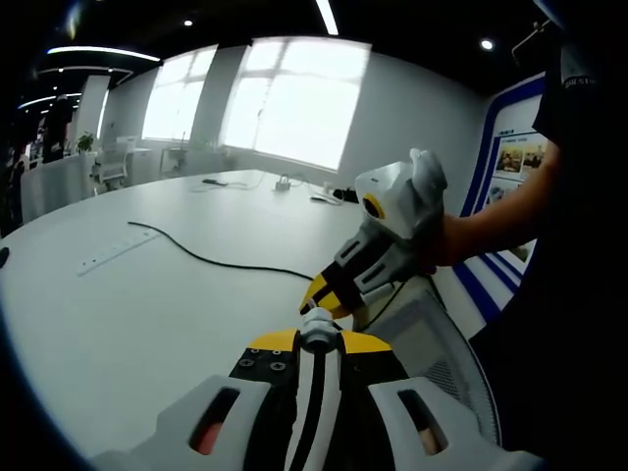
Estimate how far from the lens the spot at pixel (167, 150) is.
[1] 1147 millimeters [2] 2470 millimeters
2
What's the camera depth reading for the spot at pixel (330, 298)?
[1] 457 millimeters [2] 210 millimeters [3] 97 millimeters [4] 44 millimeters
2
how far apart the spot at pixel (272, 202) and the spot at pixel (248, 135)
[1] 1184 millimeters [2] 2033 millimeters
2
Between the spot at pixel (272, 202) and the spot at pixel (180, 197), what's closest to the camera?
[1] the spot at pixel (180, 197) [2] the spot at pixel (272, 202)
1
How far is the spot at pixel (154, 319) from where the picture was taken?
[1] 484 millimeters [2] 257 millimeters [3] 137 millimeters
2
